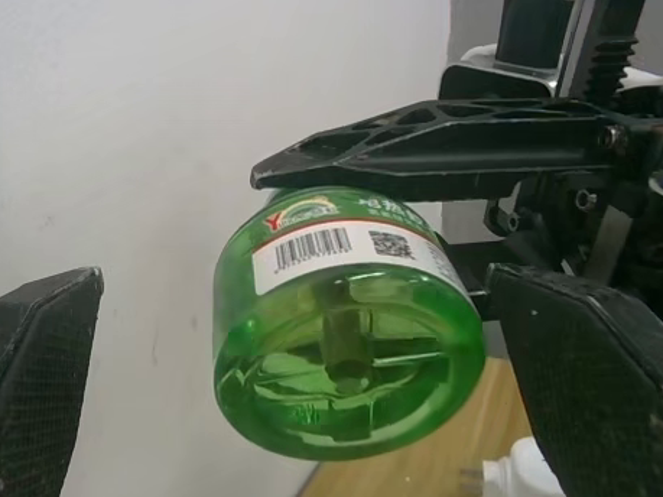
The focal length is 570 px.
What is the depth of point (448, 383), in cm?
10.9
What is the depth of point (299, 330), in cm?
9.9
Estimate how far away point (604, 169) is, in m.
0.126
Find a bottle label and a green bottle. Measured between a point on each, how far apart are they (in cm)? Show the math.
Bottle label: at (327, 243), depth ≈ 10.1 cm
Green bottle: at (348, 347), depth ≈ 10.2 cm
Gap in the image plane ≈ 1.9 cm
Depth gap = 10.2 - 10.1 = 0.1 cm
Distance = √(gap in the image plane² + depth gap²) = √(1.9² + 0.1²) = 1.9 cm
